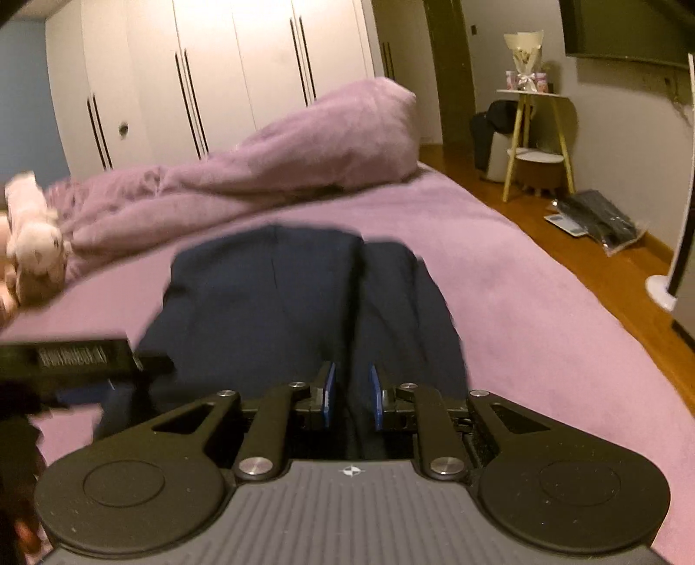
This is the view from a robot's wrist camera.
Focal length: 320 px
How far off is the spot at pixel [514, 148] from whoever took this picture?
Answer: 1.61 m
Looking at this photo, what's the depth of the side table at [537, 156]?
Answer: 1.63 m
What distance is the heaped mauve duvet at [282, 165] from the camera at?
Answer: 0.65 m
